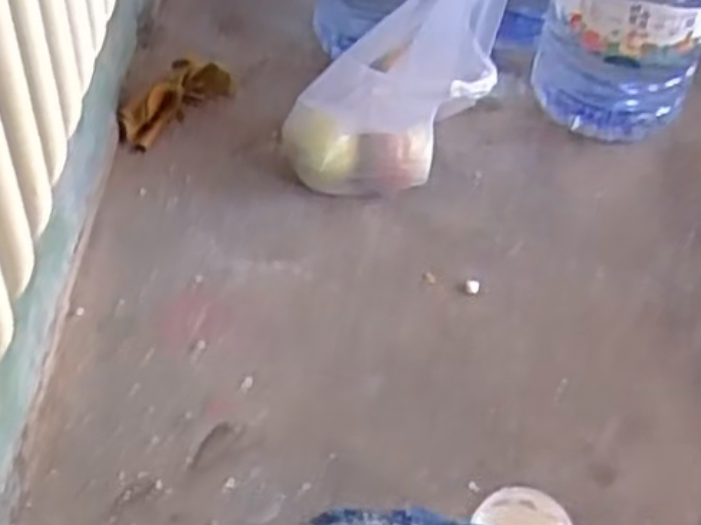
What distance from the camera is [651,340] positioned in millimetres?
1128

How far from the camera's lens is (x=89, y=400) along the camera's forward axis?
1.013 metres

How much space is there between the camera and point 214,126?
1326 mm

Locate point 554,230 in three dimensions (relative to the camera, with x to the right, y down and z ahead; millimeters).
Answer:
(242, -38, 1219)

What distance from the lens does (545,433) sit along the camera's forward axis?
40.58 inches

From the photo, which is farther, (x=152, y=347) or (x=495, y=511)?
(x=152, y=347)

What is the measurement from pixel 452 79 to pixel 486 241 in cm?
21.9

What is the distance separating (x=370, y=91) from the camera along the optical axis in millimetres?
1103

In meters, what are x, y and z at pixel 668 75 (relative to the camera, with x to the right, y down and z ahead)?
(0.404, -0.237, 1.291)

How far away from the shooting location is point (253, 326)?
1.101 m

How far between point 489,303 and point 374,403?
18.9 centimetres

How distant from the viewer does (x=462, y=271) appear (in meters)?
1.169

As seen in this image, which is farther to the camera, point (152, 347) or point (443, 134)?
point (443, 134)

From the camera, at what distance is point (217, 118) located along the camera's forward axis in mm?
1337

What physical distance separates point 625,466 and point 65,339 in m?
0.575

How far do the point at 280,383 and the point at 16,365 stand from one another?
0.847 feet

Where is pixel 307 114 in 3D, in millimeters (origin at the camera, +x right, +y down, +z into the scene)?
(-49, -170, 1174)

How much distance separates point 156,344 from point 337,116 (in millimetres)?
316

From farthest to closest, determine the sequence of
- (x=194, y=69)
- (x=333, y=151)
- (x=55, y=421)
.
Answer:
1. (x=194, y=69)
2. (x=333, y=151)
3. (x=55, y=421)

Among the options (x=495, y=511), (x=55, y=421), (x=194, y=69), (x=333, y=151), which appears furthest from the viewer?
(x=194, y=69)

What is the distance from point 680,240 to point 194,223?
57.4 cm

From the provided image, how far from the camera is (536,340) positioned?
1118mm

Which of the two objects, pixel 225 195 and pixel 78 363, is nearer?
pixel 78 363
